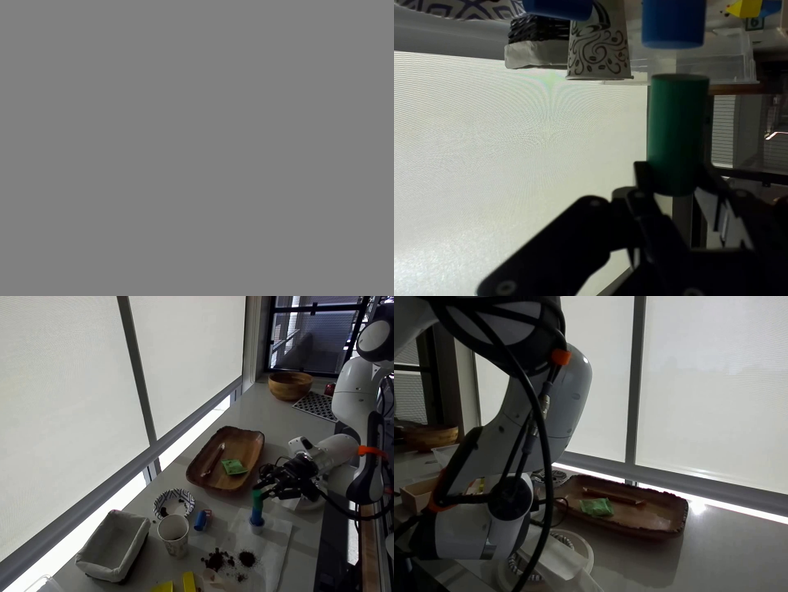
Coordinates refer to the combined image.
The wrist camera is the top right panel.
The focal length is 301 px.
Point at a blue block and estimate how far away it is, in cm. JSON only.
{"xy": [673, 25], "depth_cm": 13.2}
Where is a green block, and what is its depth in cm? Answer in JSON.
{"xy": [677, 128], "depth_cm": 14.4}
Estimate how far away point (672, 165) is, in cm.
14.9
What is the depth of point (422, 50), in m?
0.559
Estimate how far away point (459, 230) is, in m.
0.663
